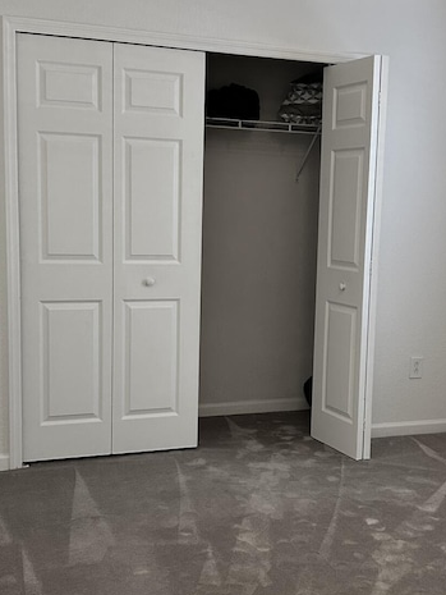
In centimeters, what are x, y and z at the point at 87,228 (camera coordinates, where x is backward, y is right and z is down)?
(-400, -67, -34)

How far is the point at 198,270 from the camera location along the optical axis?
424 centimetres

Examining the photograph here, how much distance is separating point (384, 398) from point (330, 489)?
1.04 m

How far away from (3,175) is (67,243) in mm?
436

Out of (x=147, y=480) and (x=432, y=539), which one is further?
(x=147, y=480)

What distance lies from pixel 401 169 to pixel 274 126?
2.74 ft

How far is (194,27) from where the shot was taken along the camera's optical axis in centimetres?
406

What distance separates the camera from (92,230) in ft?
13.1

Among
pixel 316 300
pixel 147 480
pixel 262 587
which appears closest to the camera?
pixel 262 587

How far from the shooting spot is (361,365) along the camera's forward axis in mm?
4097

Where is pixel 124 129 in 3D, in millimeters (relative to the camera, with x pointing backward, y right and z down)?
(-4003, -485, -826)

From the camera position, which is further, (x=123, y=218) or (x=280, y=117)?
(x=280, y=117)

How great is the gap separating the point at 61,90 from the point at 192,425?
1.84 metres

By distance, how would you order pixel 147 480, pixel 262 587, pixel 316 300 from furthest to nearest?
pixel 316 300, pixel 147 480, pixel 262 587

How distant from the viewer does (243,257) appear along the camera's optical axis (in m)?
5.01

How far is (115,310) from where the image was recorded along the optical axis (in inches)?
161

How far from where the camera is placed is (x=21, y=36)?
3791 millimetres

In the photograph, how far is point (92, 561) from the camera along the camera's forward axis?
2.97 m

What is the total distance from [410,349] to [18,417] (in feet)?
7.36

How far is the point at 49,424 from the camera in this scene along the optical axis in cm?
404

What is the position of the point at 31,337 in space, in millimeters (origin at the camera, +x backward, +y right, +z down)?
(-3969, -943, 196)

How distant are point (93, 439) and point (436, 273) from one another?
7.15 feet

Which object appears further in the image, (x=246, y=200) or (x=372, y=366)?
(x=246, y=200)
